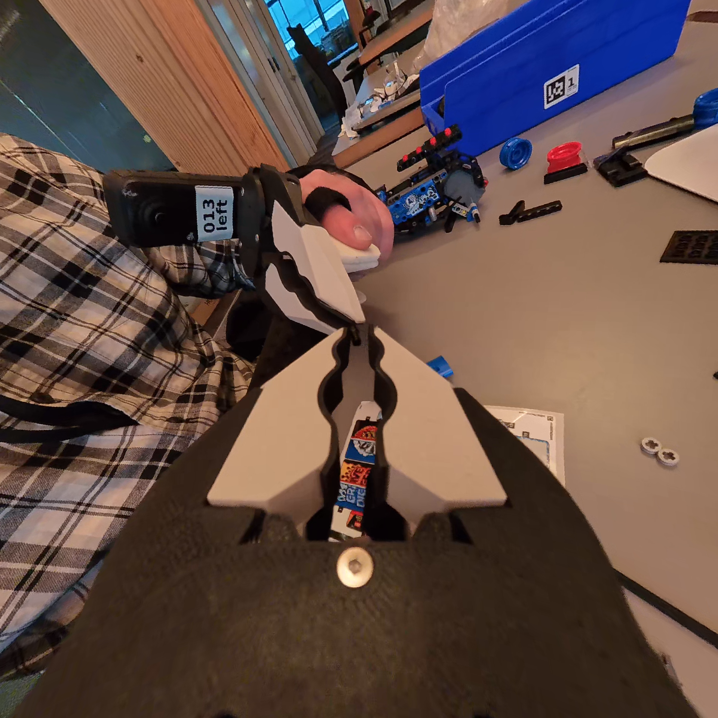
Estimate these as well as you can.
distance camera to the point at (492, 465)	2.8 inches
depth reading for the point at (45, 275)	9.6 inches
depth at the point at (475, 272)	11.7 inches
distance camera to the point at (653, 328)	7.5 inches
